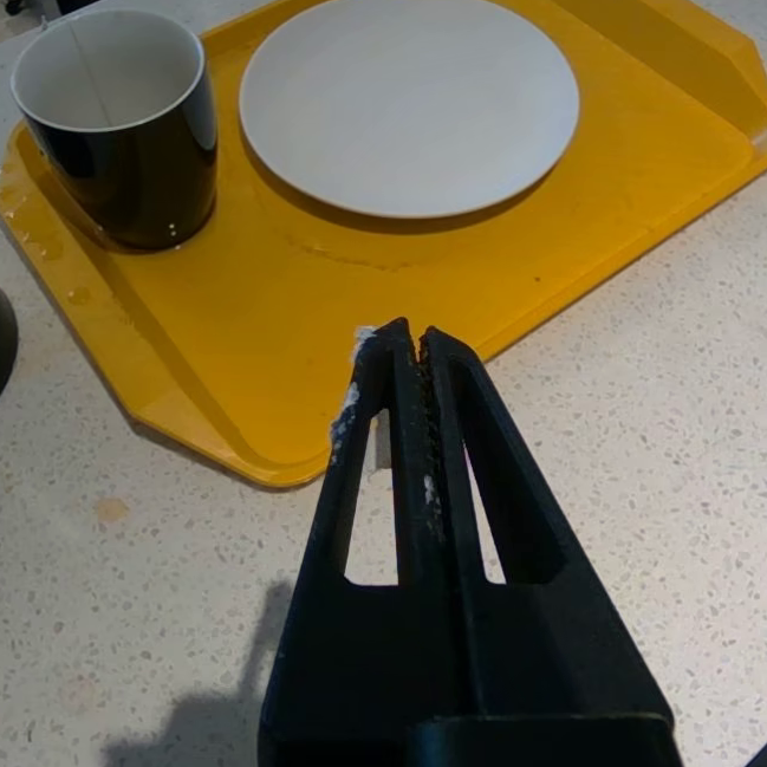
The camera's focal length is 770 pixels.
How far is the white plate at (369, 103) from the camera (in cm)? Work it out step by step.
Real size ~ 21.0 cm
Edge pixels: (240, 103), (578, 103)
Size in the image = 578 - 240 = 338 px
Distance from the camera = focal length * real size / size in the image = 770 * 21.0 / 338 = 47.8 cm
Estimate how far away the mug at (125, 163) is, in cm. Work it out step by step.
Real size ~ 12.2 cm
Edge pixels: (97, 11), (141, 249)
Size in the image = sqrt((141 - 97)**2 + (249 - 11)**2) = 242 px
Distance from the camera = focal length * real size / size in the image = 770 * 12.2 / 242 = 38.8 cm
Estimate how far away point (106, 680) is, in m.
0.328
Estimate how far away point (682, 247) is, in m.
0.440
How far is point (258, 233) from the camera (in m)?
0.448
